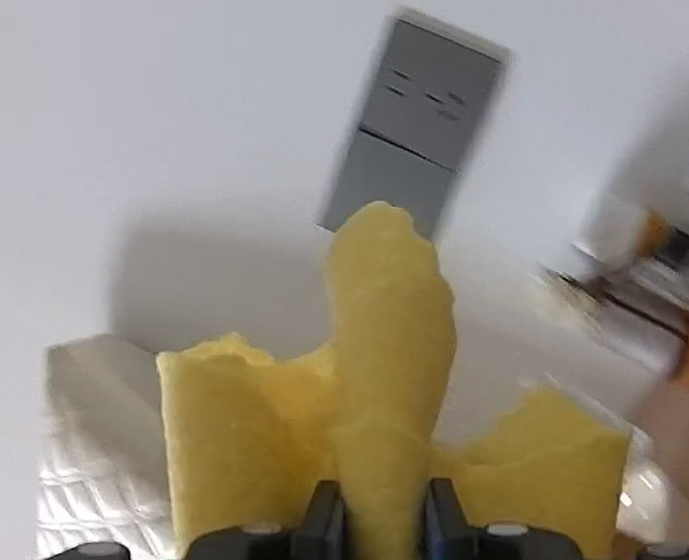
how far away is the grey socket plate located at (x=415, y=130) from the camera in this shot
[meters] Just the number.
0.511
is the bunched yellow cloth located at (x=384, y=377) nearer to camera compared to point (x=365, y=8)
yep
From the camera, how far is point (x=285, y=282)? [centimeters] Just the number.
59.8
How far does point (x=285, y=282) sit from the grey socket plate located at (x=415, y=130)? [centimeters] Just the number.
16.8
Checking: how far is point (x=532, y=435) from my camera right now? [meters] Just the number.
0.139
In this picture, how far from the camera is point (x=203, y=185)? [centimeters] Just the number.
59.1
